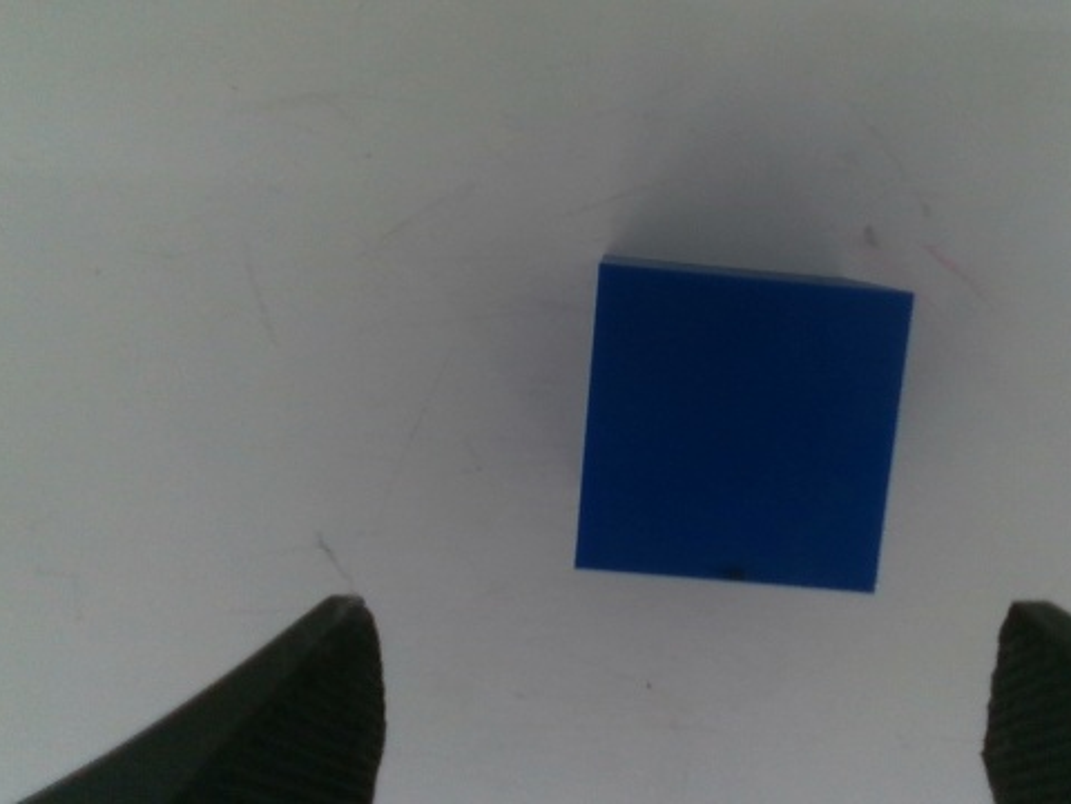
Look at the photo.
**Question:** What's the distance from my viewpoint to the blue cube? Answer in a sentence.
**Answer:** It's about 16.7 cm away.

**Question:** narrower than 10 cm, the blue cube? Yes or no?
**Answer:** Yes.

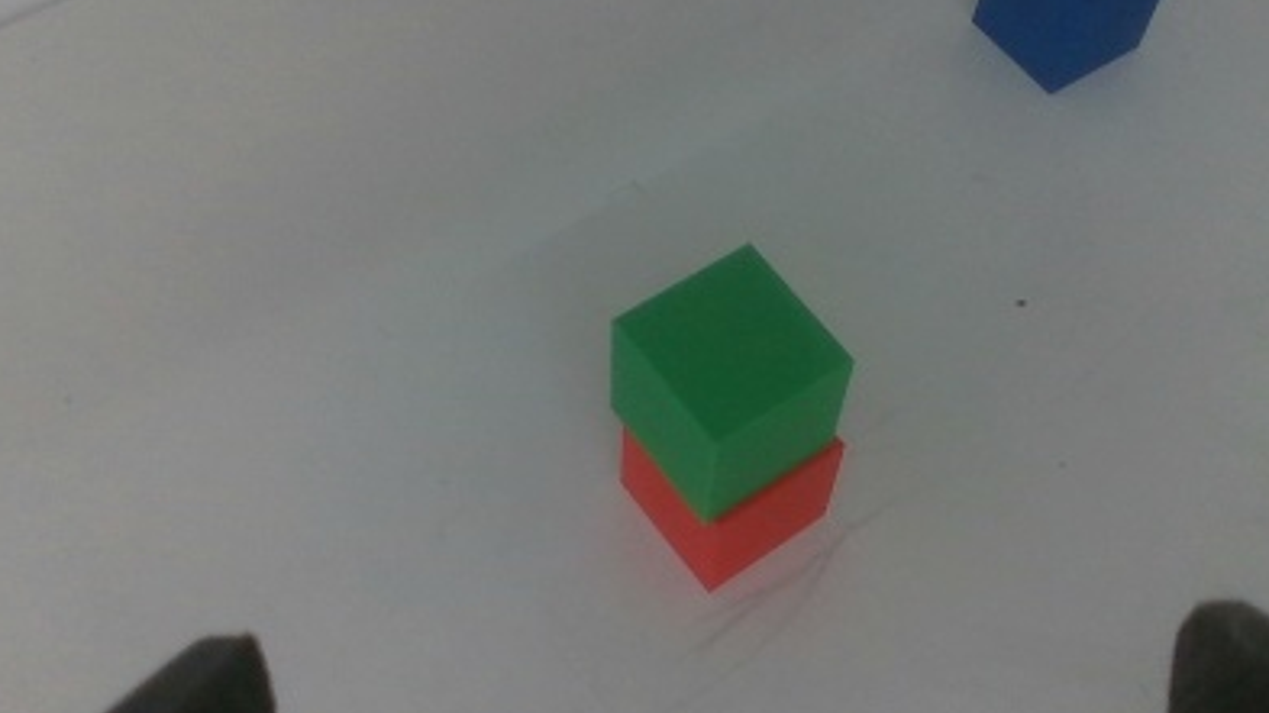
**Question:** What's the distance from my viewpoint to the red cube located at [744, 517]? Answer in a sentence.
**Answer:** It's about 44.6 cm away.

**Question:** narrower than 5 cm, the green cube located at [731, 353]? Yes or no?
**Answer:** No.

